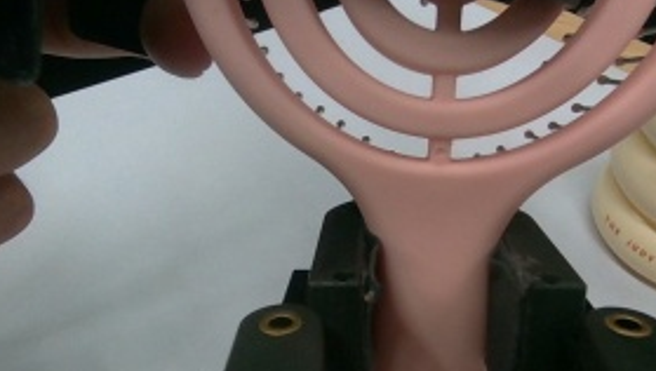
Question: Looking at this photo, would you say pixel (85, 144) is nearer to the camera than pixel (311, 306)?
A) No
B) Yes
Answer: A)

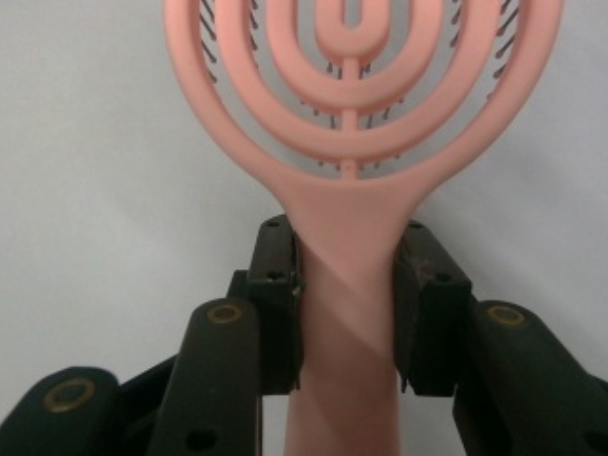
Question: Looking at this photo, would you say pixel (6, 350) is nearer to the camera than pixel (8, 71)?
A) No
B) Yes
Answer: B)

